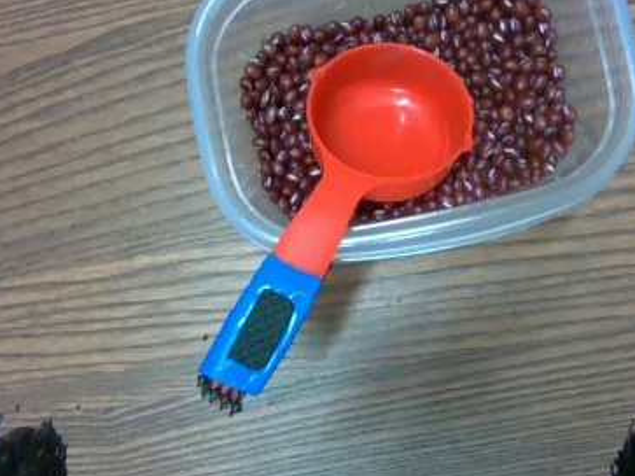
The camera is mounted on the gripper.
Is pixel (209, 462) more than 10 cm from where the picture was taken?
Yes
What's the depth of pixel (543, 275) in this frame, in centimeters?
26 cm
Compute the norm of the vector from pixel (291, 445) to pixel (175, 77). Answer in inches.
8 in
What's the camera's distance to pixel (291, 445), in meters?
0.28 m
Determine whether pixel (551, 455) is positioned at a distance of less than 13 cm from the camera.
No
